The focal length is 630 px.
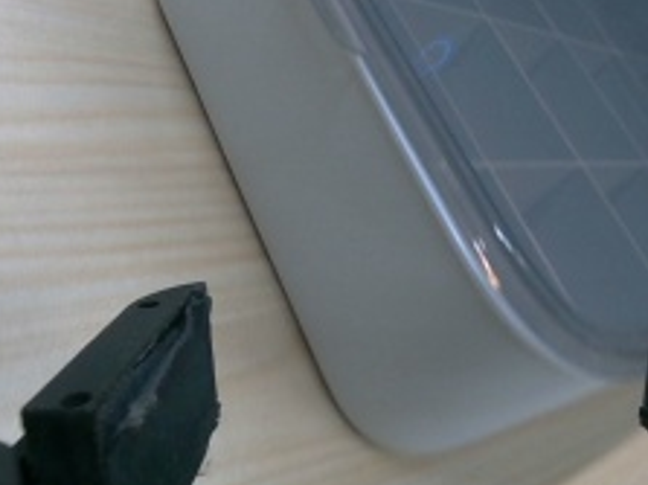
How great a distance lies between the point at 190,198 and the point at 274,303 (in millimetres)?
44

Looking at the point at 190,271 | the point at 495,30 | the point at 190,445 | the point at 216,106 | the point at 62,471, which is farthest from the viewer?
the point at 495,30

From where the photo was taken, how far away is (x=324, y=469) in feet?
0.586

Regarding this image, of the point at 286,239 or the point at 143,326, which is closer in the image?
the point at 143,326

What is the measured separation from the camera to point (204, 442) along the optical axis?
0.096m

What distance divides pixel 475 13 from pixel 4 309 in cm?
20.7

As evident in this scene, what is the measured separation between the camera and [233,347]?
7.37 inches

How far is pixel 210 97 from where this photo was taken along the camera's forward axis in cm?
22.6

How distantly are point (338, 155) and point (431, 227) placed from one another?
39 millimetres

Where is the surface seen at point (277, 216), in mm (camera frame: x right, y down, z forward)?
(-14, -8, 201)

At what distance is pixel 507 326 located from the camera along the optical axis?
13.3cm

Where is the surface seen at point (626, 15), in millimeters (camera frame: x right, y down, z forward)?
(171, -128, 347)

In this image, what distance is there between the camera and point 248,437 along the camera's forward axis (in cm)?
17.3

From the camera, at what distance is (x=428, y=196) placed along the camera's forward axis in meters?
0.142

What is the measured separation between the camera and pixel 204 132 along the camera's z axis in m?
0.231

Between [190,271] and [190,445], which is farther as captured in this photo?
[190,271]

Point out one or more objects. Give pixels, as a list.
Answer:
- box (524, 114)

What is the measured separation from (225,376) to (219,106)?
94mm
